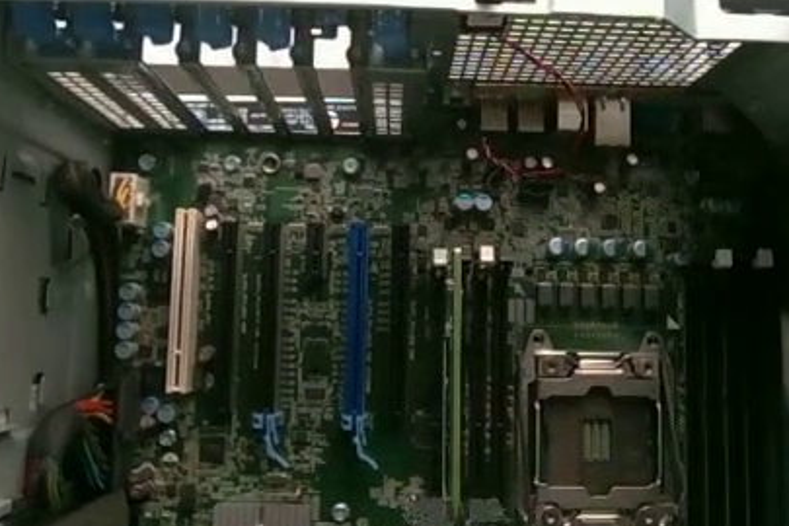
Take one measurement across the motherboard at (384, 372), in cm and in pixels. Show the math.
True size: about 26.6 cm
Endpoints: (123, 388), (685, 355)
Size in pixels = sqrt((685 - 123)^2 + (388 - 355)^2) = 563 px
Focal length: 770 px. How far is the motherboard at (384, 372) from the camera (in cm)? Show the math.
Depth = focal length * true size / size in pixels = 770 * 26.6 / 563 = 36.4 cm
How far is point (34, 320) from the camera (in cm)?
30.1
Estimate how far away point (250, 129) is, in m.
0.367
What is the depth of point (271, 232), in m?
0.364
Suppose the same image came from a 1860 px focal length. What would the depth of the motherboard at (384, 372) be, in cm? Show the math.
Depth = focal length * true size / size in pixels = 1860 * 26.6 / 563 = 87.9 cm
